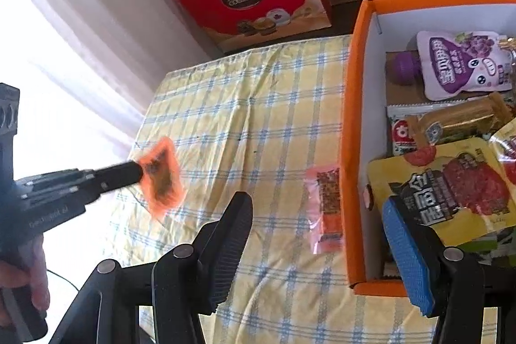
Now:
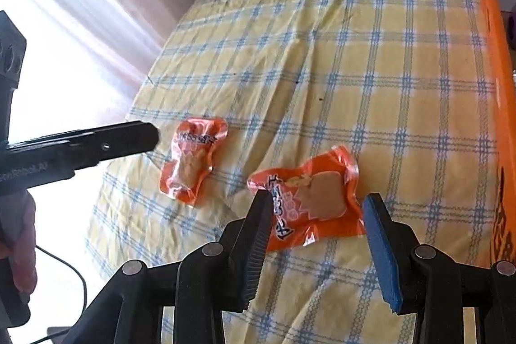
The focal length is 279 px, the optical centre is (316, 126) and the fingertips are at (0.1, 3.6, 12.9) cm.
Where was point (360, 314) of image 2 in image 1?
[289, 301]
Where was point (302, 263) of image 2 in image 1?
[247, 267]
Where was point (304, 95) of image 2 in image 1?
[244, 148]
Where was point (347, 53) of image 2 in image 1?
[273, 112]
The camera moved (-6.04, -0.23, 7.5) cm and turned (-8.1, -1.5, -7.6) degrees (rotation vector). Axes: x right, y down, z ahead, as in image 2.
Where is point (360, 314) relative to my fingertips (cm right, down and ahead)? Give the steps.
Same point in image 1: (289, 301)
Lens distortion: too large to triangulate
Depth ≈ 13.7 cm
Right of the camera ≈ 2.7 cm
Down from the camera ≈ 11.2 cm
Offset = (right, down, depth) - fingertips = (2.7, 11.2, 13.7) - (0.1, 3.6, 12.9) = (2.6, 7.6, 0.8) cm
Is that point where the fingertips would close? no
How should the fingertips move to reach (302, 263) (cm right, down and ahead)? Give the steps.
Same point in image 1: (247, 267)
Lens distortion: too large to triangulate
Depth ≈ 16.2 cm
Right of the camera ≈ -0.9 cm
Down from the camera ≈ 8.7 cm
Offset = (right, down, depth) - fingertips = (-0.9, 8.7, 16.2) - (0.1, 3.6, 12.9) = (-1.0, 5.1, 3.3) cm
Is that point where the fingertips would close? no
